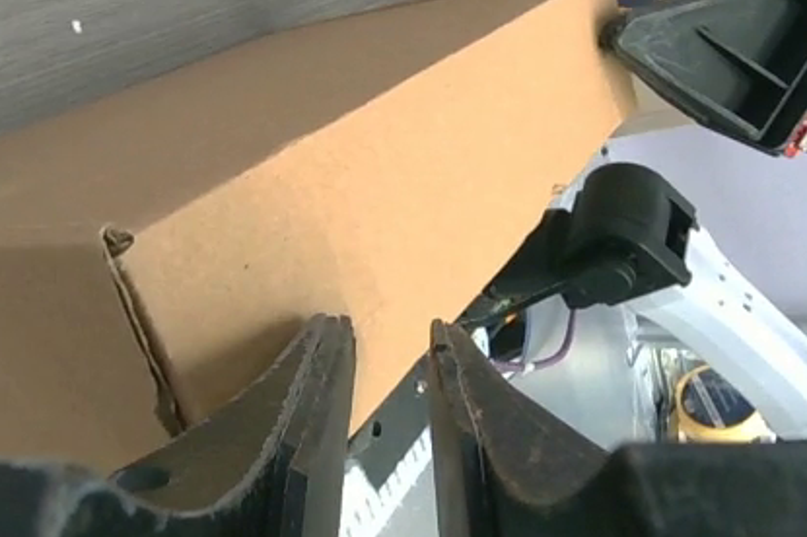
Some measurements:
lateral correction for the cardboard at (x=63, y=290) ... left
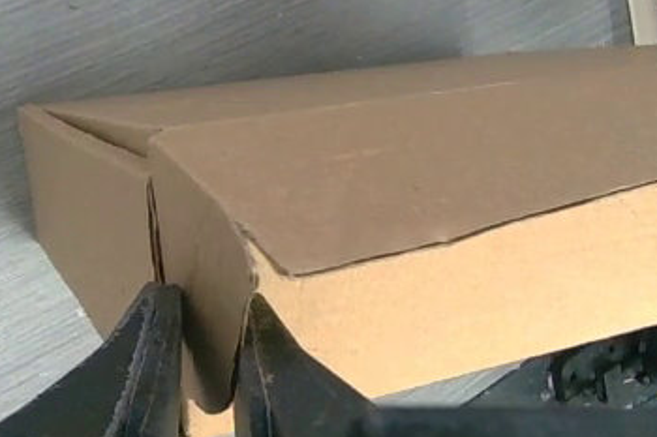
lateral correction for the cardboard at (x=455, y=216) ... right
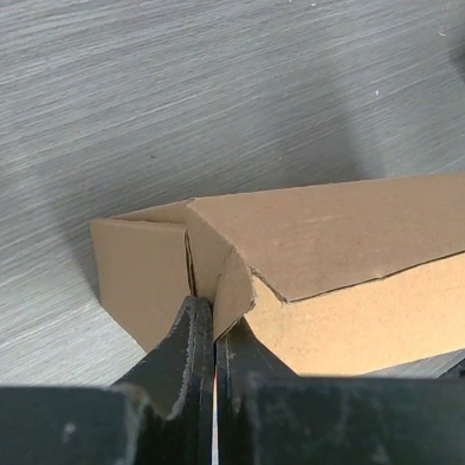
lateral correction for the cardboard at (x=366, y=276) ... right
